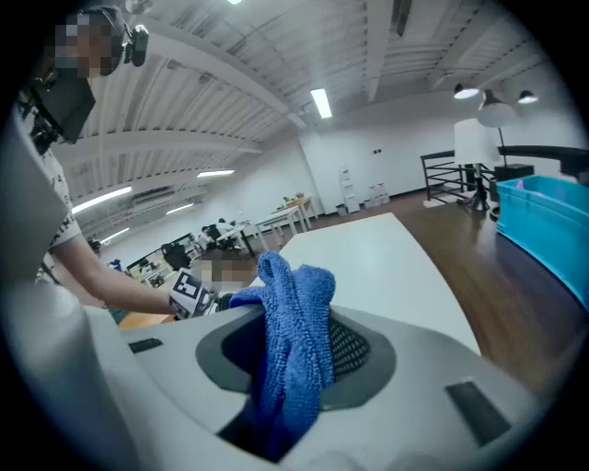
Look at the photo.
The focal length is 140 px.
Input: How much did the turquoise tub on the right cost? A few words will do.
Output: Can't tell from the photo
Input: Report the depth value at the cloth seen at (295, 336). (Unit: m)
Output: The estimated depth of the cloth seen at (295, 336) from the camera is 0.07 metres.
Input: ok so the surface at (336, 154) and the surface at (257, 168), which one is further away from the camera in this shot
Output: Of the pair the surface at (336, 154) and the surface at (257, 168), the one farther out is the surface at (257, 168).
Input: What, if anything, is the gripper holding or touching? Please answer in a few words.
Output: A blue cloth
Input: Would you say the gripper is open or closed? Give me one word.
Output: Closed
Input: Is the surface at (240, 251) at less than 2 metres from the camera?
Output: no
